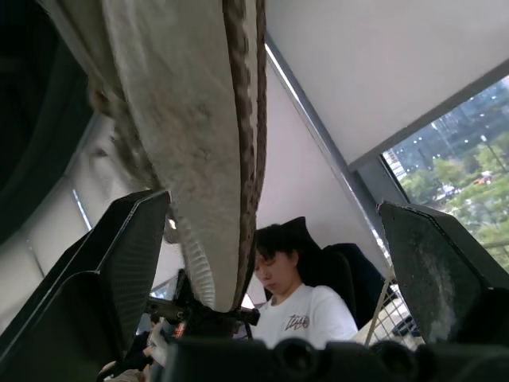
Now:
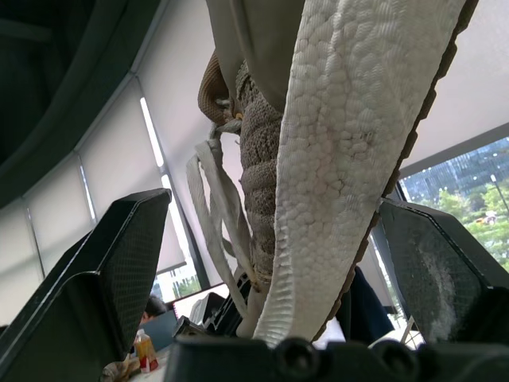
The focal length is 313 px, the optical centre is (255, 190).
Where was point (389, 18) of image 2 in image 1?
moved
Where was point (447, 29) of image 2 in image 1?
moved
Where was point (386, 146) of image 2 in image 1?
moved
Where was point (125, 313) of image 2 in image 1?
on the gripper
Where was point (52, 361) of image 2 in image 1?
on the gripper
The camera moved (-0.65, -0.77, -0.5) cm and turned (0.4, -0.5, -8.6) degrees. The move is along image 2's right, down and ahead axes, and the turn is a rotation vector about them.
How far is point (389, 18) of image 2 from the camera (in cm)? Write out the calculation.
In image 1: it moved, so can't triangulate
Depth by eye ≈ 7.5 cm
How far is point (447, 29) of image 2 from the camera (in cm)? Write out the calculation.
In image 1: it moved, so can't triangulate
Depth by eye ≈ 8.1 cm
